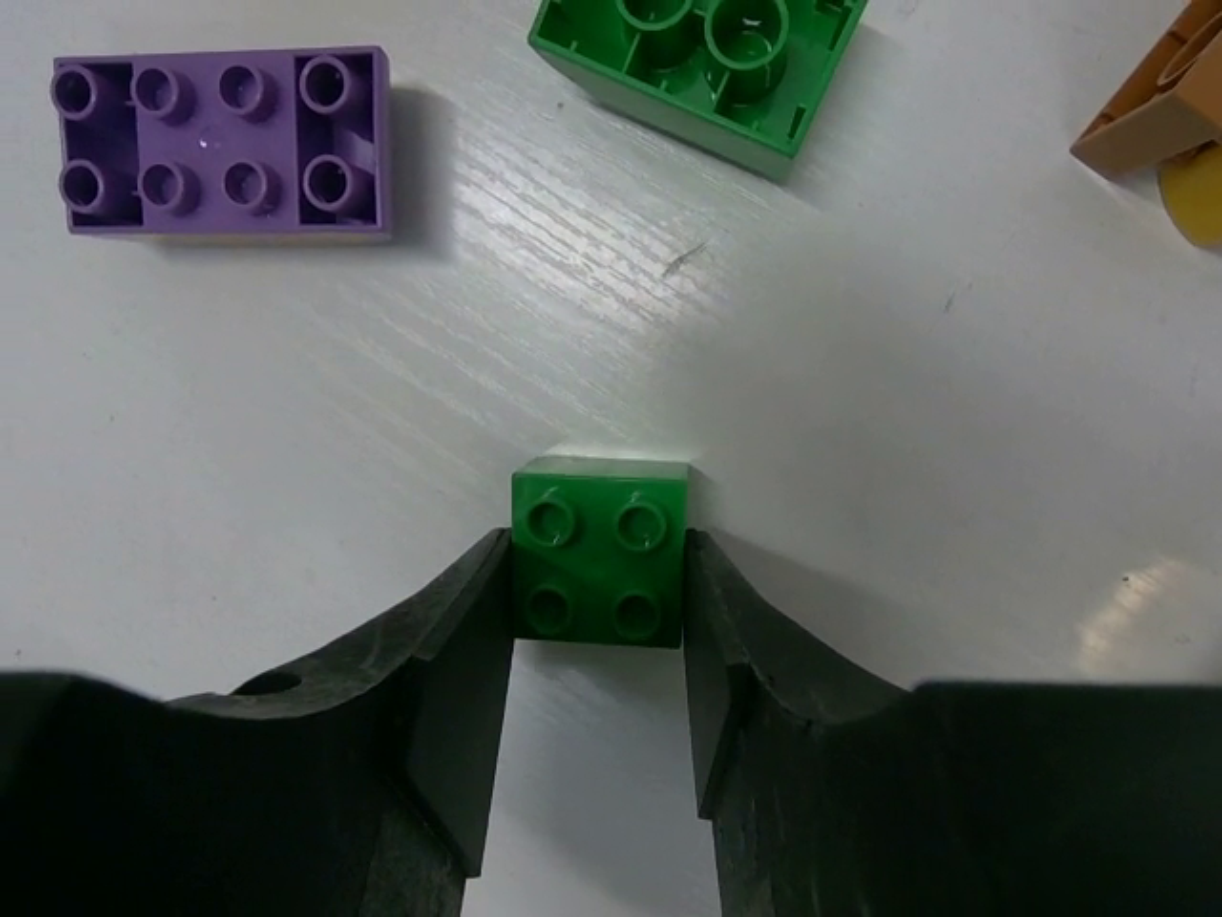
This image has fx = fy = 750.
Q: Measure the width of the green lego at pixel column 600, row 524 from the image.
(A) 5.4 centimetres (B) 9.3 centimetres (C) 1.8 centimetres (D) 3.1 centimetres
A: (D)
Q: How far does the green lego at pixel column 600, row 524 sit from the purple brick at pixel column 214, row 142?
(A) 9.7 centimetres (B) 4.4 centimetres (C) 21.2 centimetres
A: (A)
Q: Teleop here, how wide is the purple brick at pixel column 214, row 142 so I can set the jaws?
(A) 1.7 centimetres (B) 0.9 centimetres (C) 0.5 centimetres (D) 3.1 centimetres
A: (D)
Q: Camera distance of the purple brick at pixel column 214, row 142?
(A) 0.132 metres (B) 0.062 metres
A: (A)
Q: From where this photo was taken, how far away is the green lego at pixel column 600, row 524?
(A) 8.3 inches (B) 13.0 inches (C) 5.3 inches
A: (C)
